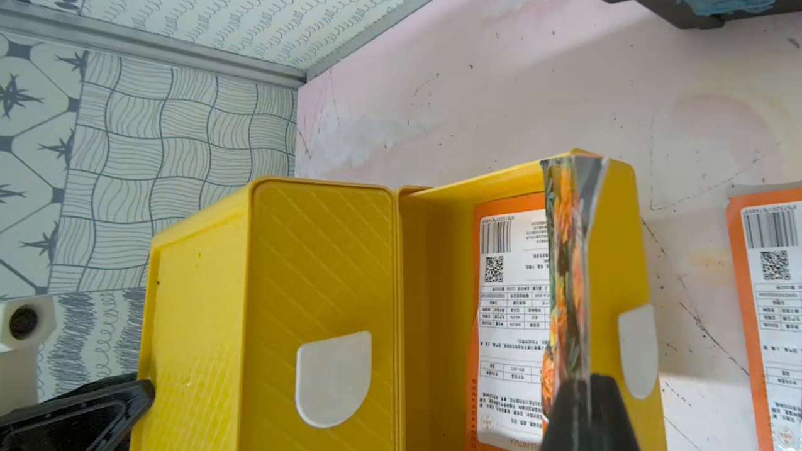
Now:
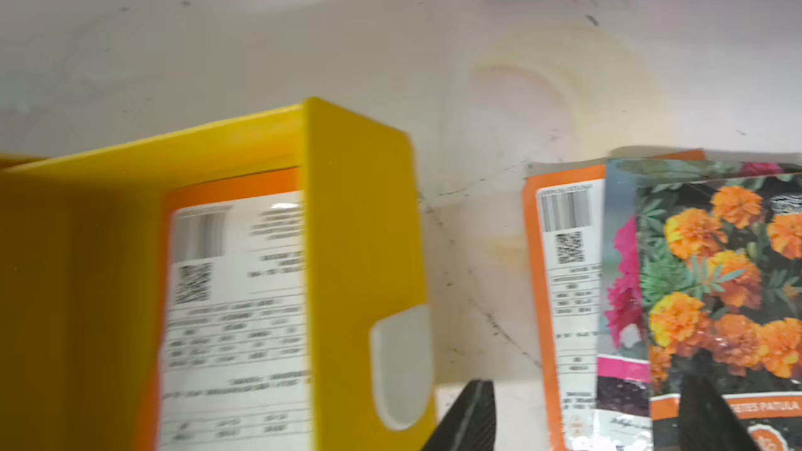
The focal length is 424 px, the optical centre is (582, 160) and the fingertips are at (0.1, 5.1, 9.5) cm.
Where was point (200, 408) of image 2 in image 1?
[501, 355]
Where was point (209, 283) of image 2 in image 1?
[503, 270]
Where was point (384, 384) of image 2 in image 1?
[627, 363]
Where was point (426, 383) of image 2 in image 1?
[653, 368]
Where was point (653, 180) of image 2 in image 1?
out of view
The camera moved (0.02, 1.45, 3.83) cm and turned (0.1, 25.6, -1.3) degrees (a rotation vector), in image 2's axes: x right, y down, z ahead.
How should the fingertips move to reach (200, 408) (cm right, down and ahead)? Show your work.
Same point in image 1: (501, 355)
Lens distortion: small
Without the rotation = (501, 355) rotated by (-0.1, -25.6, 1.3) degrees = (263, 395)
Disparity in x = 263 − 200 = 63 px
Pixels from centre = 263 − 582 = -319 px
Depth = (focal length × move right − pixels from centre × move ahead) / disparity = (424 × 0.02 − (-319) × 3.83) / 63 = (8.48 − (-1221.77)) / 63 = 1230.25 / 63 = 19.5 cm
Right of the camera ≈ -17.7 cm
Down from the camera ≈ 10.7 cm
Offset = (right, down, depth) − fingertips = (-17.7, 10.7, 19.5) − (0.1, 5.1, 9.5) = (-17.8, 5.6, 10.0) cm
Between the fingers? no
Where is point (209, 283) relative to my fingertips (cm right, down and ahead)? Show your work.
Same point in image 1: (503, 270)
Lens distortion: small
Without the rotation = (503, 270) rotated by (-0.1, -25.6, 1.3) degrees = (269, 290)
Disparity in x = 269 − 209 = 60 px
Pixels from centre = 269 − 582 = -313 px
Depth = (focal length × move right − pixels from centre × move ahead) / disparity = (424 × 0.02 − (-313) × 3.83) / 60 = (8.48 − (-1198.79)) / 60 = 1207.27 / 60 = 20.1 cm
Right of the camera ≈ -17.8 cm
Down from the camera ≈ 5.5 cm
Offset = (right, down, depth) − fingertips = (-17.8, 5.5, 20.1) − (0.1, 5.1, 9.5) = (-17.9, 0.4, 10.6) cm
Between the fingers? no
